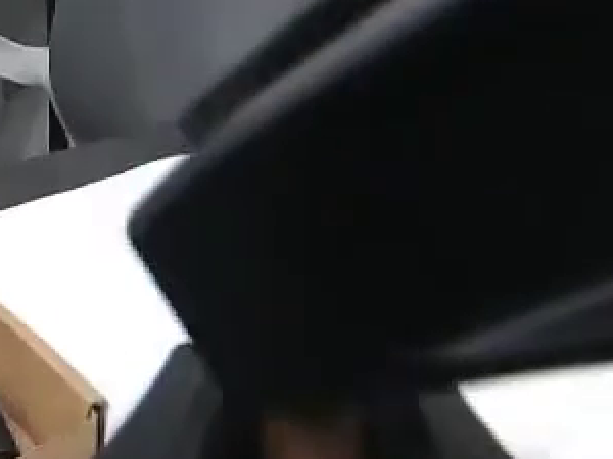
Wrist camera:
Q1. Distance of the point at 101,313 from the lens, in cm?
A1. Close to 48cm.

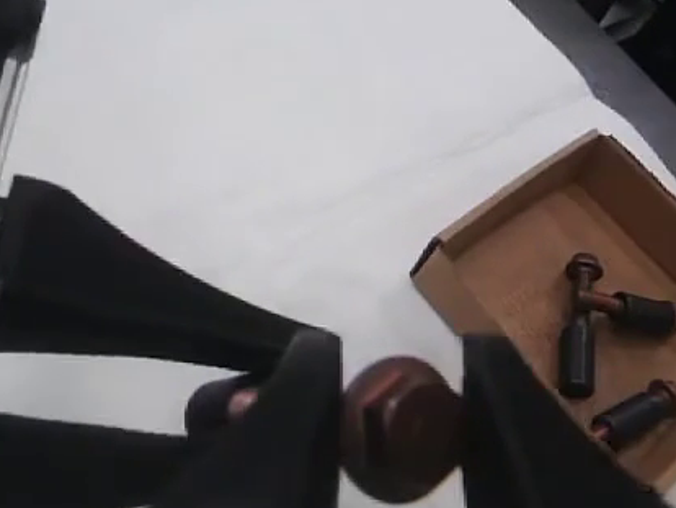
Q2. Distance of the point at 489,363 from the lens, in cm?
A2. Close to 10cm.

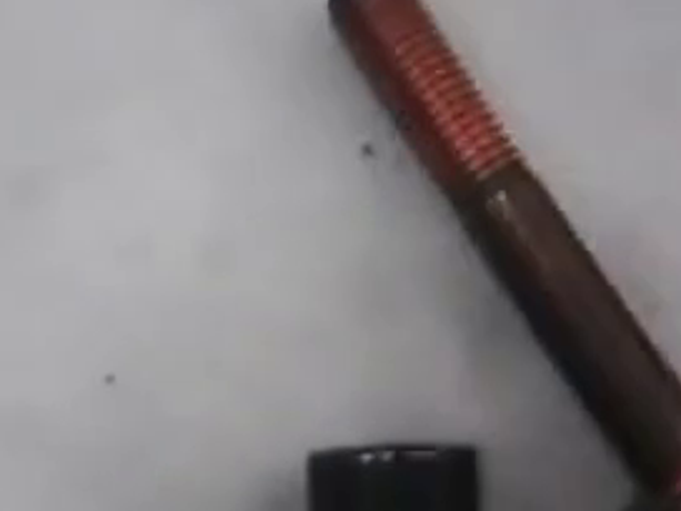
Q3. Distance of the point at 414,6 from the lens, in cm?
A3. Close to 13cm.

